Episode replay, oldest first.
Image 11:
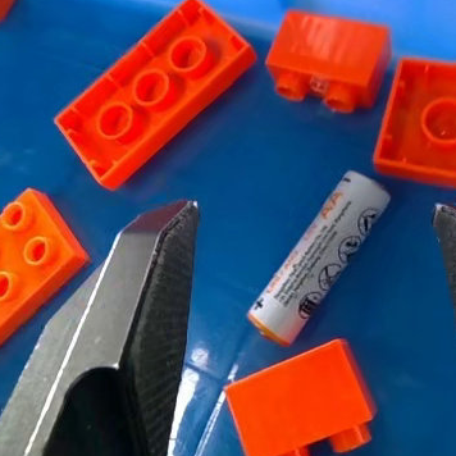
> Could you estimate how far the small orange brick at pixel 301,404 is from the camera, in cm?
12.0 cm
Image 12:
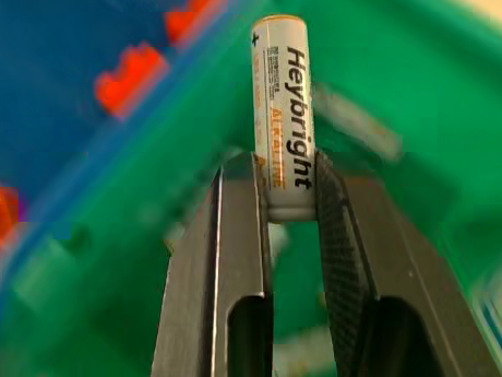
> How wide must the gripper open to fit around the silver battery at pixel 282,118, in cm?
1.4 cm
